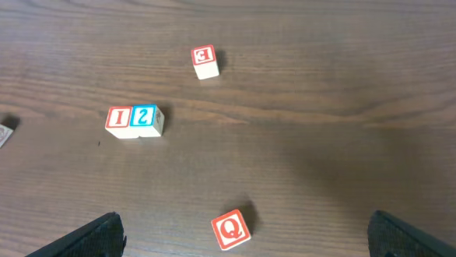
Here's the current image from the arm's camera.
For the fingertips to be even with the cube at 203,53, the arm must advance 27.8 centimeters.
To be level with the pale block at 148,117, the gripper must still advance 21.2 centimeters.
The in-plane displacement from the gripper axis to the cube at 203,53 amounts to 5.3 centimeters left and 3.6 centimeters up.
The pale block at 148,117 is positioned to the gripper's left.
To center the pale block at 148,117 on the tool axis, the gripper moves 11.3 centimeters left and 3.1 centimeters down.
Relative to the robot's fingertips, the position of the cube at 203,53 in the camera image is higher.
